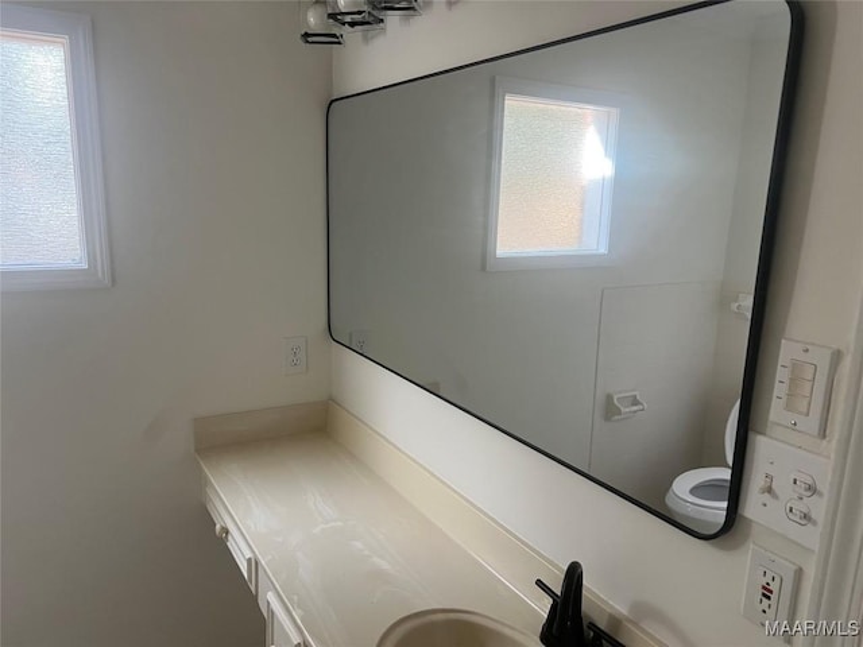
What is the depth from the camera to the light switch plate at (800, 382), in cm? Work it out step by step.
Edge pixels: (810, 343), (795, 431)
Real size parallel to the image plane ≈ 11.9 cm
Size in pixels = sqrt((810 - 795)^2 + (431 - 343)^2) = 89 px
Focal length ≈ 640 px
Depth = focal length * real size / size in pixels = 640 * 11.9 / 89 = 85.6 cm
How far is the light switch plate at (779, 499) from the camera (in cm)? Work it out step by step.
Edge pixels: (752, 434), (815, 550)
Real size parallel to the image plane ≈ 18.1 cm
Size in pixels = sqrt((815 - 752)^2 + (550 - 434)^2) = 132 px
Depth = focal length * real size / size in pixels = 640 * 18.1 / 132 = 87.8 cm
